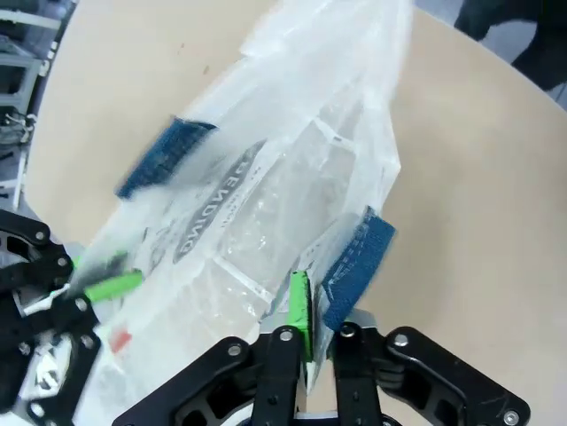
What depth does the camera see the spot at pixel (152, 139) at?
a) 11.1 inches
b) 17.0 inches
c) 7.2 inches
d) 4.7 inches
b
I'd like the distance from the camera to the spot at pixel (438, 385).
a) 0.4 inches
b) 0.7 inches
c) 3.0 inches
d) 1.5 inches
c
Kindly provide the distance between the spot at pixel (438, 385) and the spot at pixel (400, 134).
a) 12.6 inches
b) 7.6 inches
a
